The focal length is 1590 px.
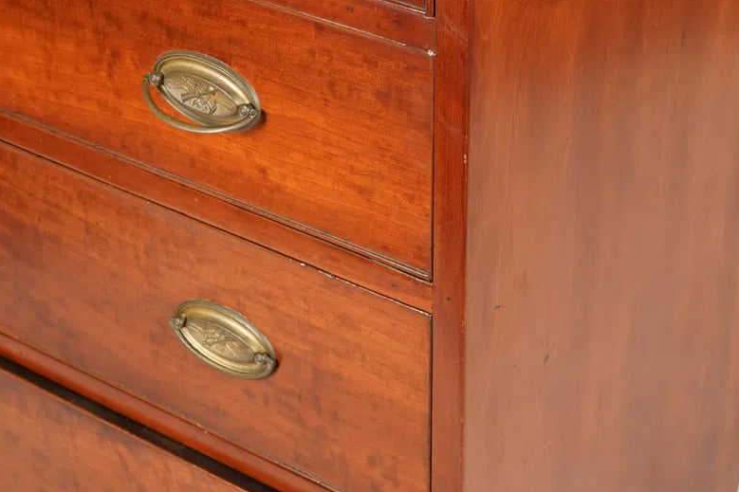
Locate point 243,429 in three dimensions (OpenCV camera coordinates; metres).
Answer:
(-0.11, 0.16, 1.44)

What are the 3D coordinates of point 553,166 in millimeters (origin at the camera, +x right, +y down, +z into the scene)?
(144, -62, 1236)

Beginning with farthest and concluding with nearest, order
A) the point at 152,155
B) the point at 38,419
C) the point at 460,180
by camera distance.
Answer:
the point at 38,419, the point at 152,155, the point at 460,180

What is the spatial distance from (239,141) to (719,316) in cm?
59

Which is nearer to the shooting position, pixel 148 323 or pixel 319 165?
pixel 319 165

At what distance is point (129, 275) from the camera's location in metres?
1.45

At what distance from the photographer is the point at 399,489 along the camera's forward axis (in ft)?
4.38

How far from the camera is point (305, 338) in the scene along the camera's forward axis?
4.37 ft

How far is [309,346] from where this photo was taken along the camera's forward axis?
4.37 feet

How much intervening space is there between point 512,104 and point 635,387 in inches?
17.0

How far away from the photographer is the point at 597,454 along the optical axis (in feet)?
4.82

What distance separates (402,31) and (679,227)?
0.45 meters

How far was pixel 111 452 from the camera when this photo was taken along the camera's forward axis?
5.14 ft

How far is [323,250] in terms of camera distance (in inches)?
50.2

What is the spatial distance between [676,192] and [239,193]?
405 mm

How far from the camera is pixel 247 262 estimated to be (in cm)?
134

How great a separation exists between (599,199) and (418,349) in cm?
20

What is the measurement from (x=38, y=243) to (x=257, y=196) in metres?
0.31

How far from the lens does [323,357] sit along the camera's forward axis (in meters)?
1.33

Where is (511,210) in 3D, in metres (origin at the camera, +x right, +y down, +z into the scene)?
(0.11, -0.03, 1.20)

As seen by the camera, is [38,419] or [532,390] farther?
[38,419]

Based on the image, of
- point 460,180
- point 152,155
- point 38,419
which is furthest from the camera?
point 38,419

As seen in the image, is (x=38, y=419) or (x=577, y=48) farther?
(x=38, y=419)
